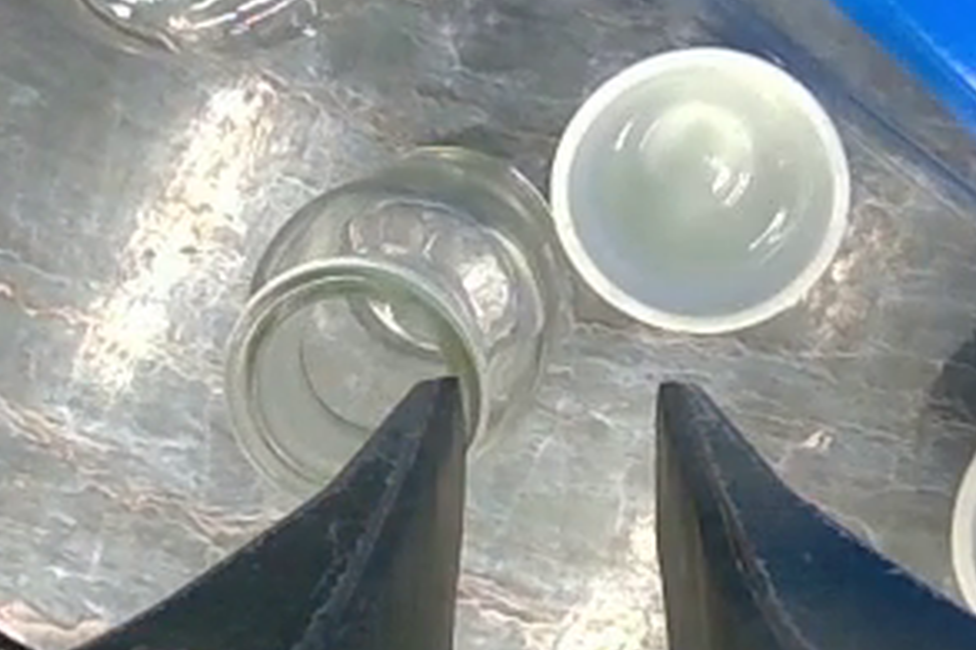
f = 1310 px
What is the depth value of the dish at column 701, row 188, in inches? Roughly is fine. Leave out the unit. 9
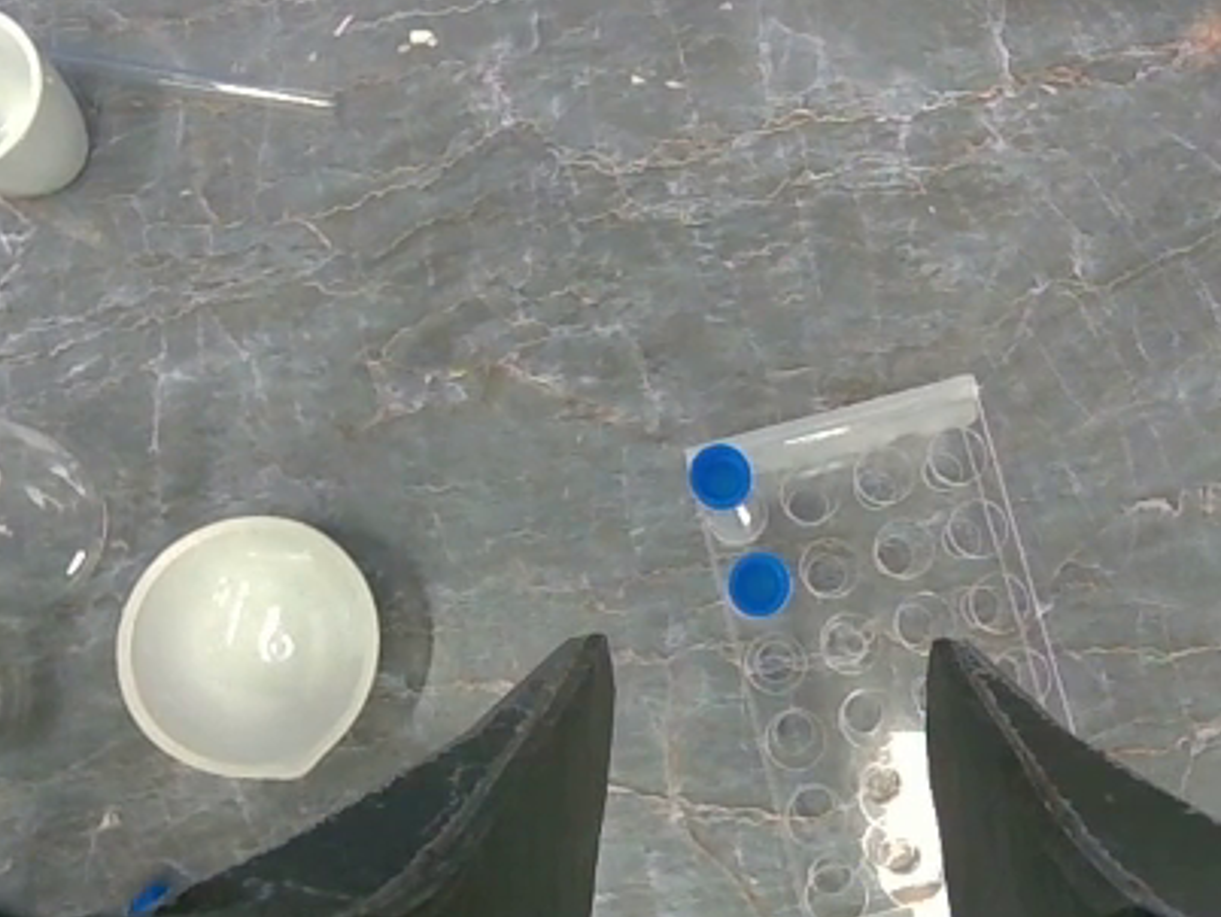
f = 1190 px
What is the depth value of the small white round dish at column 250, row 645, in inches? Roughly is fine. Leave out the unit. 12
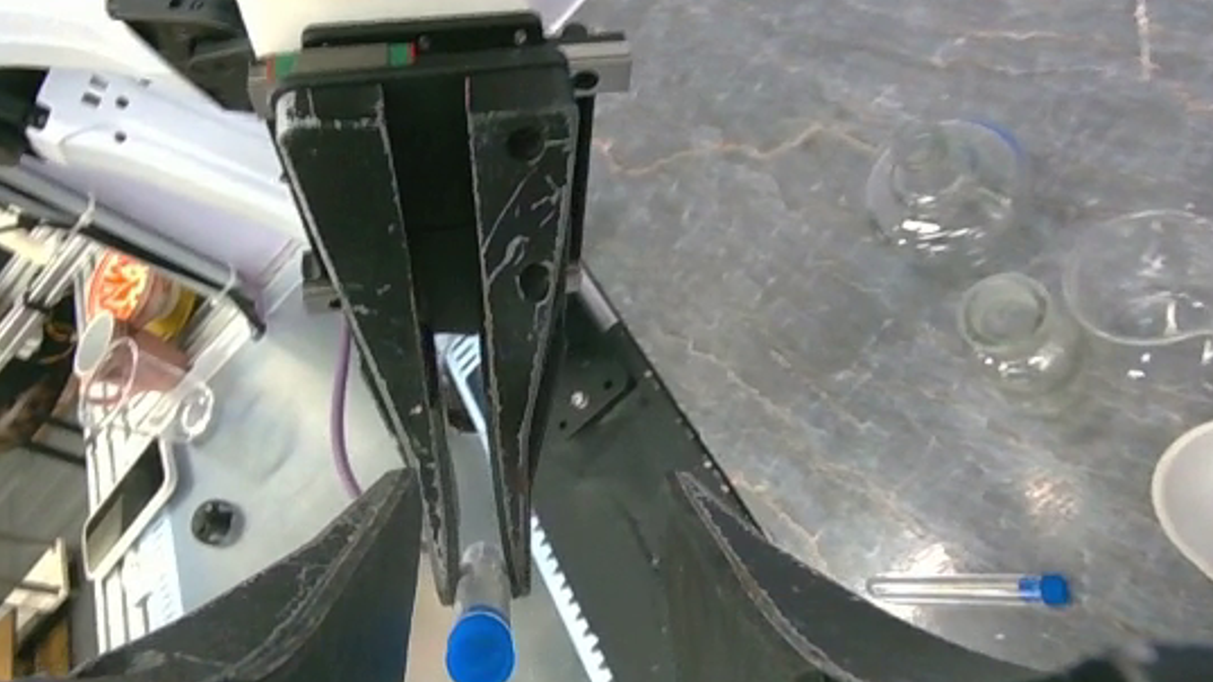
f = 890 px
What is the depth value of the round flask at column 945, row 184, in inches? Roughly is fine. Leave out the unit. 19
